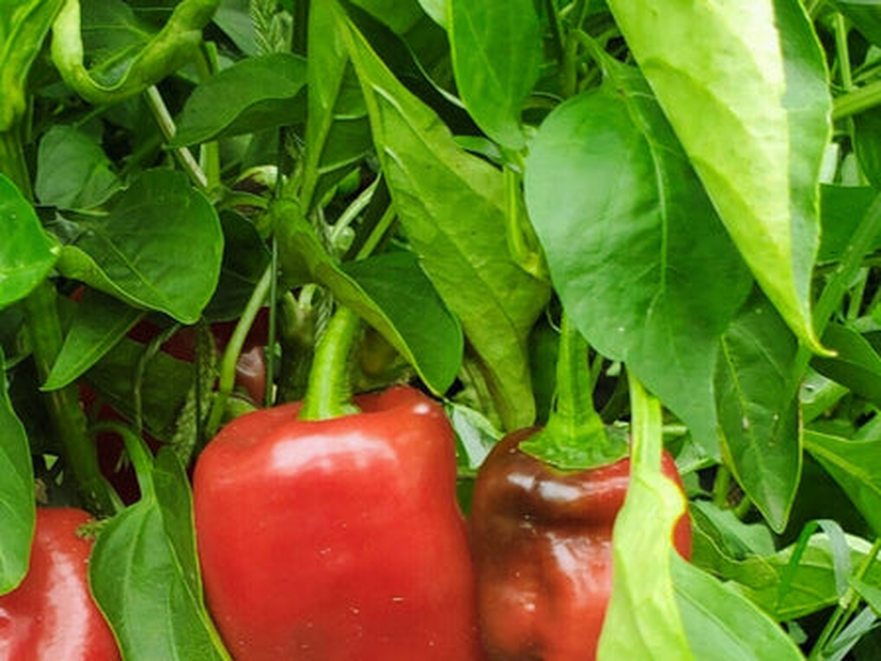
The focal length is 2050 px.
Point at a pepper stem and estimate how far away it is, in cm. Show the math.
Location: (575, 414)
Edge pixels: (563, 313), (579, 469)
Apparent span = √((579 − 563)² + (469 − 313)²) = 157 px
Actual span ≈ 4.0 cm
Distance = focal length × actual span ÷ apparent span = 2050 × 4.0 ÷ 157 = 52.2 cm
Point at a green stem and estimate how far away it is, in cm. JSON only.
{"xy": [50, 351], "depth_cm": 57.4}
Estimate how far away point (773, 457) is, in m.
0.53
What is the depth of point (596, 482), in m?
0.53
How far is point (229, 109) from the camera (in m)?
0.56
